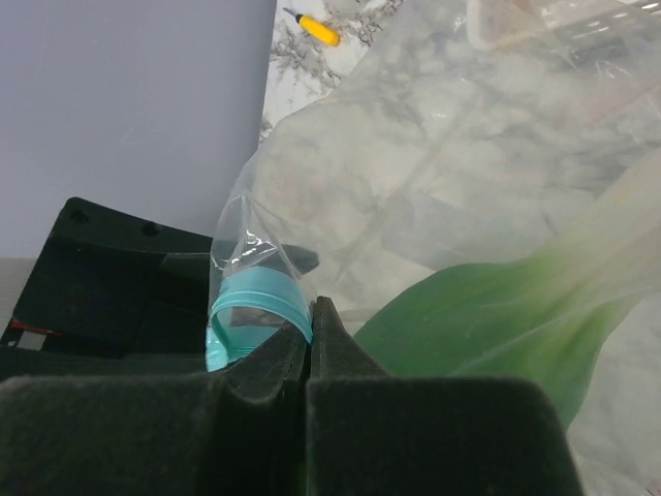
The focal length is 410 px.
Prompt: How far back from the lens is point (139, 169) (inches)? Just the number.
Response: 26.8

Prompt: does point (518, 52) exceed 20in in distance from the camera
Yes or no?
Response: no

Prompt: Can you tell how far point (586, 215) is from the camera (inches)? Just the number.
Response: 12.5

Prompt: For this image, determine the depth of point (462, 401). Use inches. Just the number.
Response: 1.3

